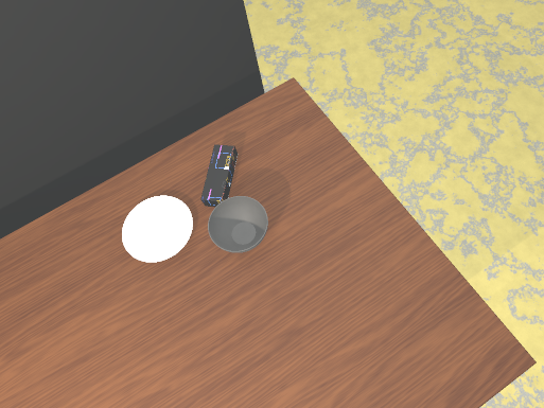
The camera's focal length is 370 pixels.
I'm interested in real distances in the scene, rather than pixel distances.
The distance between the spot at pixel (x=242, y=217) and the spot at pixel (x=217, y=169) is 4.5 inches.
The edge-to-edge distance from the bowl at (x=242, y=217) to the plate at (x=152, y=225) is 2.2 inches.
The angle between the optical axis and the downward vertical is 27 degrees.
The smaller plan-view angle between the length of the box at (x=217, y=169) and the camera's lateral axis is 81 degrees.
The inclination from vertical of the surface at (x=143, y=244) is 89 degrees.
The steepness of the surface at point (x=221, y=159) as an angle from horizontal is 0 degrees.
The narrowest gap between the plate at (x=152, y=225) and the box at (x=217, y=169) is 1.2 inches.
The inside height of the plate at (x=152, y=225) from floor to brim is 0.4 inches.
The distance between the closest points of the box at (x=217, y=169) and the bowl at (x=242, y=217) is 0.8 inches.
